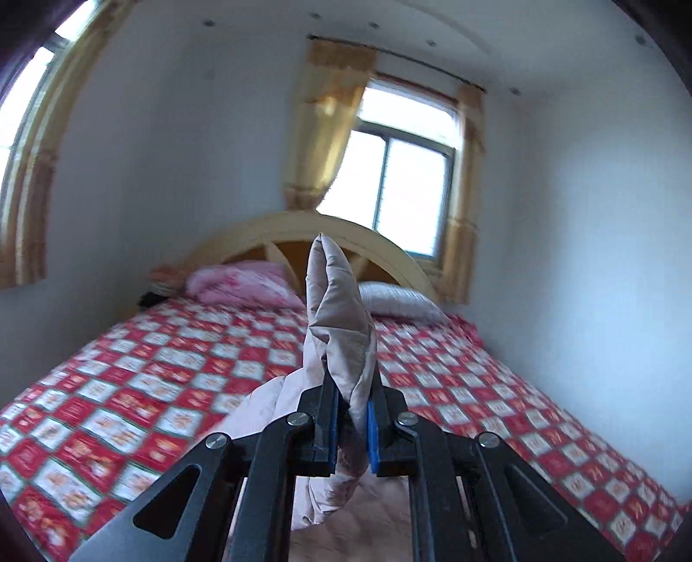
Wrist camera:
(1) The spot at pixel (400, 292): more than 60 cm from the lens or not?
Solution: yes
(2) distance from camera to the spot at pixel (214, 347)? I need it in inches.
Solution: Its depth is about 29.8 in.
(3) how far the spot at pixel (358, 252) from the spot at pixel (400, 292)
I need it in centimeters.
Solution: Around 40.6 cm.
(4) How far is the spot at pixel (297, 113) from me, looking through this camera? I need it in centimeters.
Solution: I'd say 147.5 cm.
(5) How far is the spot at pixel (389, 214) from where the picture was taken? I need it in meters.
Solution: About 1.831 m.
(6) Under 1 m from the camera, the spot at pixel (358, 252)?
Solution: no
